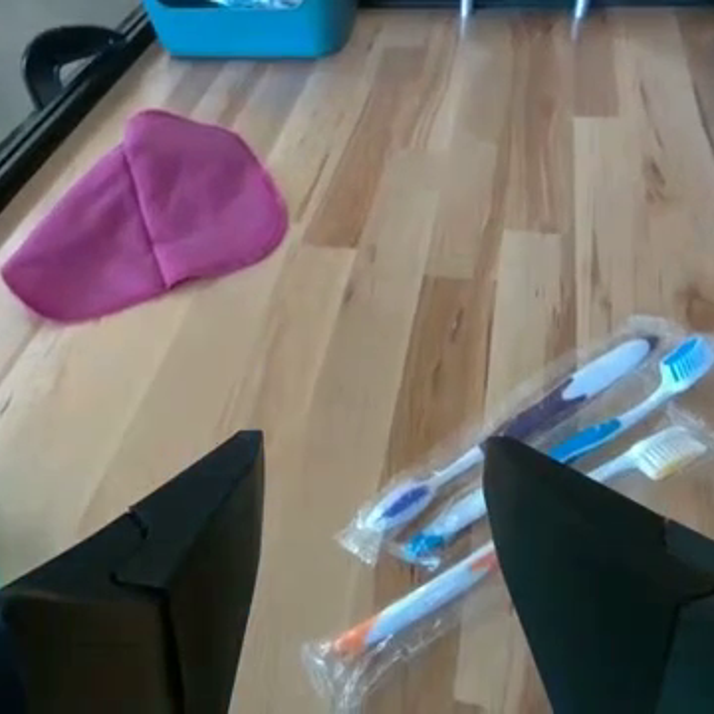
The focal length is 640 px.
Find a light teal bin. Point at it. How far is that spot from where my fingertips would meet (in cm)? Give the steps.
Where the fingertips would meet: at (377, 474), depth ≈ 11.0 cm
Light teal bin: at (294, 32), depth ≈ 57.0 cm
Ahead = object depth - fingertip depth = 57.0 - 11.0 = 46.0 cm
Right of the fingertips ≈ -3.0 cm
Down from the fingertips ≈ -31.3 cm
Total distance = √(ahead² + right² + down²) = √(46.0² + (-3.0)² + (-31.3)²) = 55.7 cm
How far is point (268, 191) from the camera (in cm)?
45.9
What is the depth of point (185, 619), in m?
0.064
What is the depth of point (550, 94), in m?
0.509
